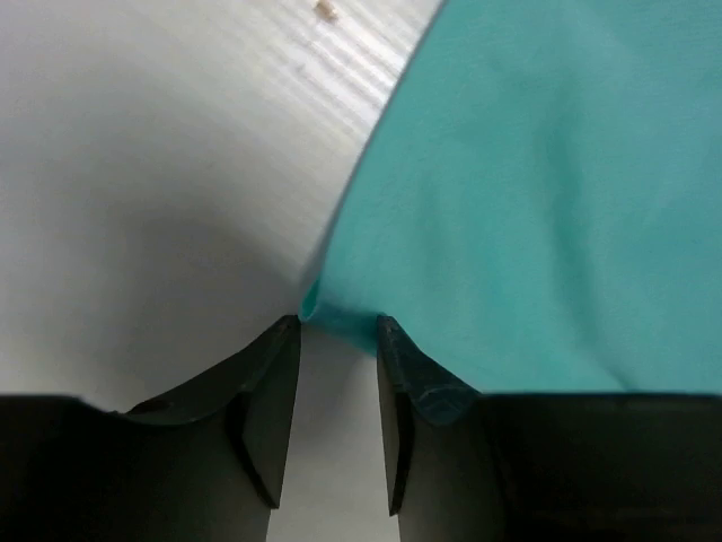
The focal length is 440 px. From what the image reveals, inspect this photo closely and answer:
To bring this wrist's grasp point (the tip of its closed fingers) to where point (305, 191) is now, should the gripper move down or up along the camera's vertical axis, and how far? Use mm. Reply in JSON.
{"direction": "up", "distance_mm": 42}

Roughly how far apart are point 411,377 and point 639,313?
13.0 cm

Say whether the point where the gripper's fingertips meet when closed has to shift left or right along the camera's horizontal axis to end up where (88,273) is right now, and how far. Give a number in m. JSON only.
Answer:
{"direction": "left", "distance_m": 0.074}

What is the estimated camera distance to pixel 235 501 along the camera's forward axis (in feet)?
0.277

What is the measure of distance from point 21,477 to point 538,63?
0.155 meters

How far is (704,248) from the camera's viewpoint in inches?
6.70

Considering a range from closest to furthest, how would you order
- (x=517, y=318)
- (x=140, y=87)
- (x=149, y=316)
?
(x=140, y=87), (x=149, y=316), (x=517, y=318)

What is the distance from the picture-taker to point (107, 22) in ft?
0.370

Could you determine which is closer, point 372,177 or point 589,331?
point 372,177

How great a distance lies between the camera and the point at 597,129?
0.147 meters

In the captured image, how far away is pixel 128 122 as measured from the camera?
0.395 feet

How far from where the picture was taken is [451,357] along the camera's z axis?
0.161m

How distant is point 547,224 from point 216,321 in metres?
0.117

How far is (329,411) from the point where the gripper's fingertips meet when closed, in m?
0.035

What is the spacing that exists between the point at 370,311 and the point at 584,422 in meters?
0.114

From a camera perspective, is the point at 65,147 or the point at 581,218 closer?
the point at 65,147

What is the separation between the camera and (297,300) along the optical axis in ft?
0.479

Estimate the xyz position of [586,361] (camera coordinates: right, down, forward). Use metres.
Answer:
(0.094, 0.035, 0.176)

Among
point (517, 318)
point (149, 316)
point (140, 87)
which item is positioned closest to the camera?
point (140, 87)

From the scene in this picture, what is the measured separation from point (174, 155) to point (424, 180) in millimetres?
74

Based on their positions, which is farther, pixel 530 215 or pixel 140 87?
pixel 530 215

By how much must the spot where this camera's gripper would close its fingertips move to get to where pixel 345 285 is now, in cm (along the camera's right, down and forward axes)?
(0.3, -1.4, -0.6)

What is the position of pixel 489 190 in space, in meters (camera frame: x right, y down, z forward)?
(0.044, -0.028, 0.144)

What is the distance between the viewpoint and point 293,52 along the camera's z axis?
0.402ft

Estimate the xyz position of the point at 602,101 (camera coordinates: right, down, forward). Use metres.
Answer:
(0.082, -0.057, 0.144)

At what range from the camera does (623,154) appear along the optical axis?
15.1 centimetres

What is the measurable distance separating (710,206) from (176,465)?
0.645 ft
